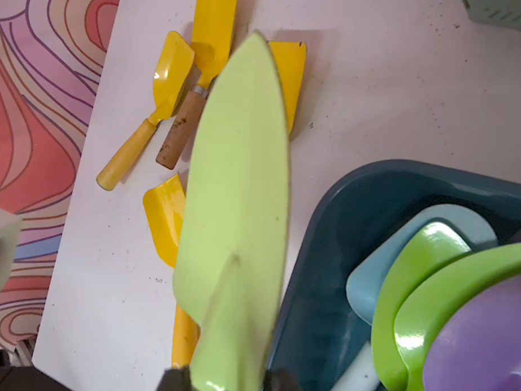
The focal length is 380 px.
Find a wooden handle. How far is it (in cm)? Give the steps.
Pixel: (122, 162)
Edge pixels: (102, 186), (152, 123)
Apparent size = √((152 - 102)² + (186 - 123)²) = 80 px
True size ≈ 9.9 cm
Distance from the camera = focal length · true size / apparent size = 380 · 9.9 / 80 = 47.0 cm
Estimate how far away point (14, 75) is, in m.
0.585
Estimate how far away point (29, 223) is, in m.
0.629
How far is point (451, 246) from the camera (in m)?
0.205
